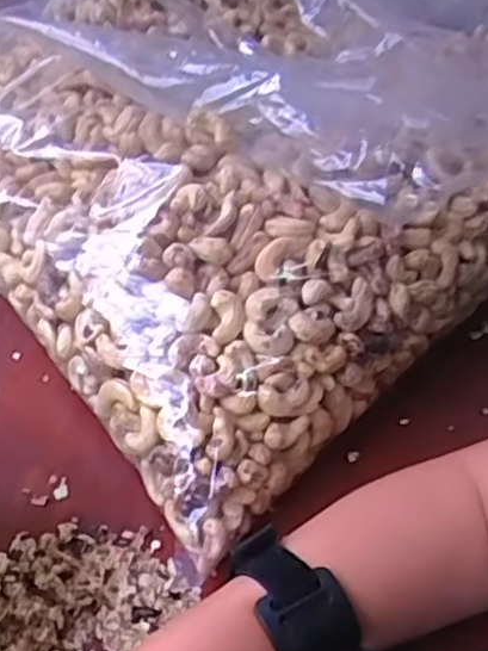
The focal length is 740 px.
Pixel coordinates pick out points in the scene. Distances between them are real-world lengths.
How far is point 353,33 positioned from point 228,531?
33.4cm

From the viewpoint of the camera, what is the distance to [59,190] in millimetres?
461

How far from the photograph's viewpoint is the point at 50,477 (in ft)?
1.34

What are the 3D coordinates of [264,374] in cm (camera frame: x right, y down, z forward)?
(1.0, 2.6, 38.0)

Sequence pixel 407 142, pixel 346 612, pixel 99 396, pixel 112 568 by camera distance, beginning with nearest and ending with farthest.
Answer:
1. pixel 346 612
2. pixel 112 568
3. pixel 99 396
4. pixel 407 142

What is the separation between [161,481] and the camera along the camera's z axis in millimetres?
373

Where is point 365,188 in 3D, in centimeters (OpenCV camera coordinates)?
(6.1, -6.9, 39.3)

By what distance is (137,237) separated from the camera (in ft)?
1.34

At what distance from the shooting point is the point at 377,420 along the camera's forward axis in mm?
453

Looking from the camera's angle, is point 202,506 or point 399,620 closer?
point 399,620

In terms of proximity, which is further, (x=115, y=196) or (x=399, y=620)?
(x=115, y=196)

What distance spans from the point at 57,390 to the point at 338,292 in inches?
7.32

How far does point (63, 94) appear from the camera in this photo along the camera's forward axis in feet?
1.72

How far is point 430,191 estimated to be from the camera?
0.42 m

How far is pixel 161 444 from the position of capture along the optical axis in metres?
0.38

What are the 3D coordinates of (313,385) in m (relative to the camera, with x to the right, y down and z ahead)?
(0.036, 0.032, 0.393)

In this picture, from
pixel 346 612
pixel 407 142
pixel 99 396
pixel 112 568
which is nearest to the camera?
pixel 346 612

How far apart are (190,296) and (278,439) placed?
89 mm

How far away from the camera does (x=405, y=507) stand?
0.33m

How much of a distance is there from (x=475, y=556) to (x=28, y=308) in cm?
28.1

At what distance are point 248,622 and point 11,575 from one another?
5.34 inches

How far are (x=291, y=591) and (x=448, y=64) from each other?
1.365 feet

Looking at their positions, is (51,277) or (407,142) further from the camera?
(407,142)
